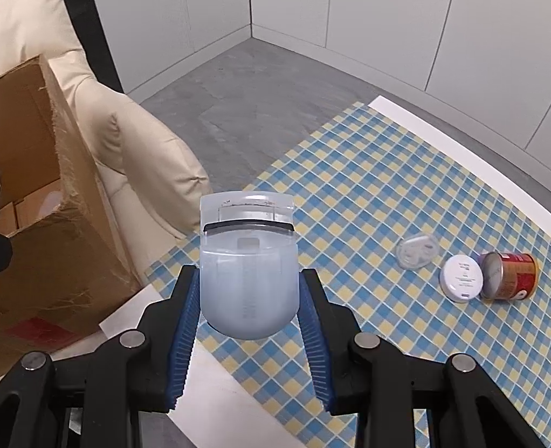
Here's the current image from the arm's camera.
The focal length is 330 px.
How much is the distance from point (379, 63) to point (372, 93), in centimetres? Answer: About 13.0 centimetres.
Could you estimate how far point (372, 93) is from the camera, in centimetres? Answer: About 126.2 centimetres.
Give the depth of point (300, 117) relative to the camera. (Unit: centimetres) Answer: About 117.5 centimetres.
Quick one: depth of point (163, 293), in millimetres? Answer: About 342 millimetres.
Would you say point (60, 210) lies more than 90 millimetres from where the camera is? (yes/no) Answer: Yes.
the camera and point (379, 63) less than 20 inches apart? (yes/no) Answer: No.
